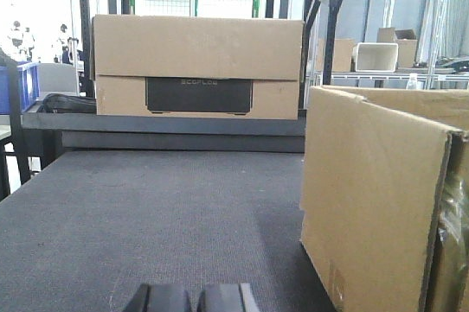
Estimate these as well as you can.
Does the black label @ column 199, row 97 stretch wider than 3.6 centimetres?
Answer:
Yep.
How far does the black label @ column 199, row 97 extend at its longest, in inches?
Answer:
It's about 9.3 inches long.
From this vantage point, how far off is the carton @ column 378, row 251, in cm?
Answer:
Around 28.9 centimetres.
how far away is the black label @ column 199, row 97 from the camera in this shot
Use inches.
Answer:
It's 38.0 inches away.
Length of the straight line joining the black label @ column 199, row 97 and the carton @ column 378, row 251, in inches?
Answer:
Straight line: 28.7 inches.
